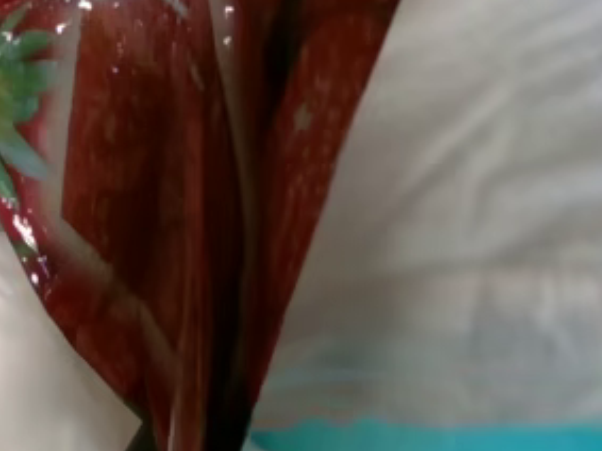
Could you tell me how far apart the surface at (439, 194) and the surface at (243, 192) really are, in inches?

Approximately 4 inches

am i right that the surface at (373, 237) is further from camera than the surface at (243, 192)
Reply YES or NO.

YES

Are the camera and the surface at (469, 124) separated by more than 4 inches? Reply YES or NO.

YES

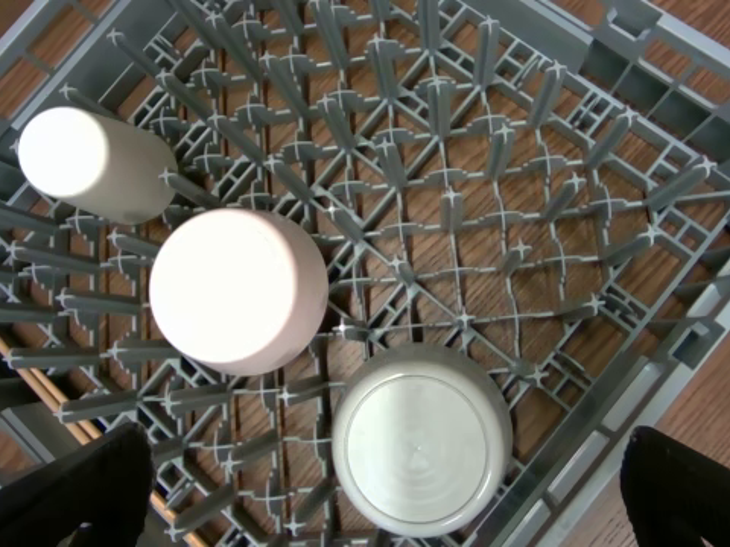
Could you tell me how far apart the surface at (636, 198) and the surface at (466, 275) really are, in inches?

Approximately 5 inches

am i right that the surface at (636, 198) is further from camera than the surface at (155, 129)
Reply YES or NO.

NO

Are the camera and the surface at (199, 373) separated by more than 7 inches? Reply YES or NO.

YES

